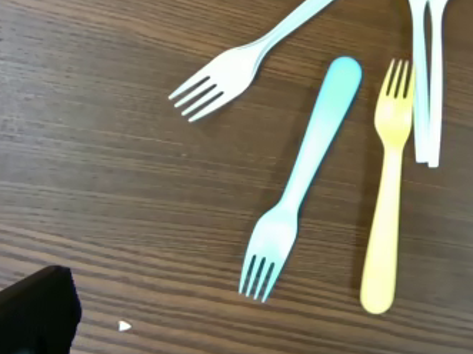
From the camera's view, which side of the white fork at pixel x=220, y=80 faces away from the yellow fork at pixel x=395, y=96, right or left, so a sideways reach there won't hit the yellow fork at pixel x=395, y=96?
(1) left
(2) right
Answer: (1)
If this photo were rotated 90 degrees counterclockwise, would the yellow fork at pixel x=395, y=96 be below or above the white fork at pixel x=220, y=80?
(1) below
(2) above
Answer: (2)
